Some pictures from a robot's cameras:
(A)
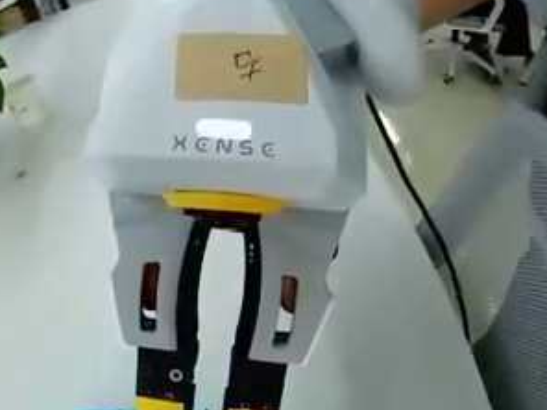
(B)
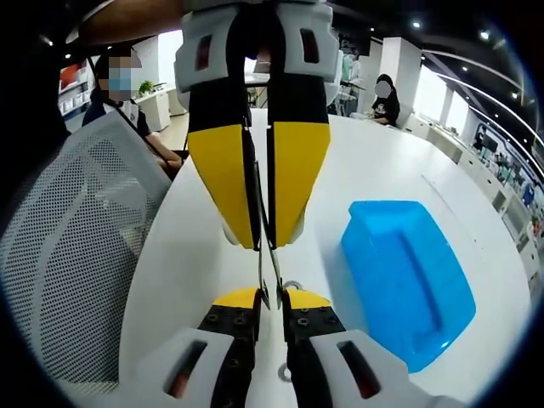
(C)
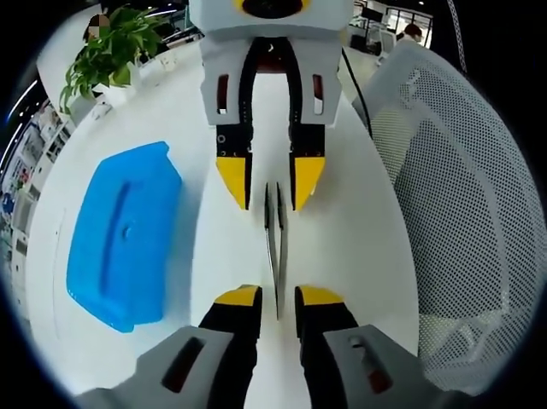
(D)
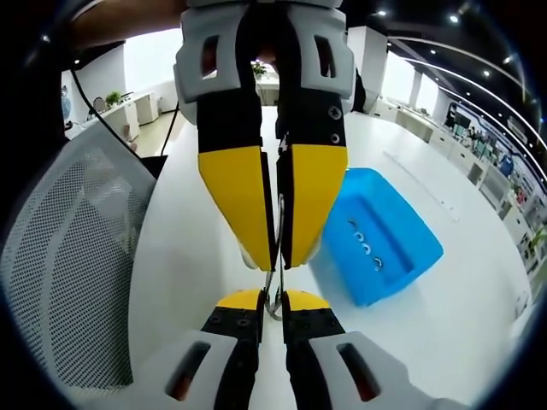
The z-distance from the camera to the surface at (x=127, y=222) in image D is 7.9 inches.
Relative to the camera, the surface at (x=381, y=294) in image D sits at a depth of 4.4 inches.
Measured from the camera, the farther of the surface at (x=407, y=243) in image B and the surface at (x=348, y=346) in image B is the surface at (x=407, y=243) in image B.
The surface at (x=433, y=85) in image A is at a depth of 78.2 inches.
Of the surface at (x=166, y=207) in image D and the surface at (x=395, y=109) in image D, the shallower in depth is the surface at (x=166, y=207) in image D.
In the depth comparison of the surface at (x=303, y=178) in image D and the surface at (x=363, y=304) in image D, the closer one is the surface at (x=303, y=178) in image D.
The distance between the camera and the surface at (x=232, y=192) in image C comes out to 5.0 inches.
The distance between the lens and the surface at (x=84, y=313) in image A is 12.9 inches.
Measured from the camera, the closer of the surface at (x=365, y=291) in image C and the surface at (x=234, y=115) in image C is the surface at (x=234, y=115) in image C.
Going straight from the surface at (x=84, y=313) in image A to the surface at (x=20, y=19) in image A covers 113.2 inches.
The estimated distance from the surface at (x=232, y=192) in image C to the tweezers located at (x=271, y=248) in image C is 2.2 inches.
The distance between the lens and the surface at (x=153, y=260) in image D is 6.6 inches.
